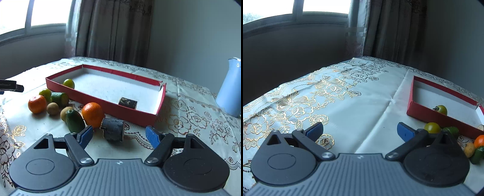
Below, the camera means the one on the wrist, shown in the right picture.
Query: Please determine how far apart the tray located at <423, 112> and the gold-flowered tablecloth located at <303, 105> are.
Result: about 24.4 cm
Query: What depth would a depth sensor at the camera report for the tray located at <423, 112>?
Result: about 19.7 cm
Query: Report the depth value at the spot at <423, 52>.
Result: about 109.7 cm
Query: At what distance from the camera does the gold-flowered tablecloth located at <303, 105> appear?
Result: about 21.0 cm
Query: Guess how far the spot at <349, 120> is from the lens.
Result: about 19.5 cm
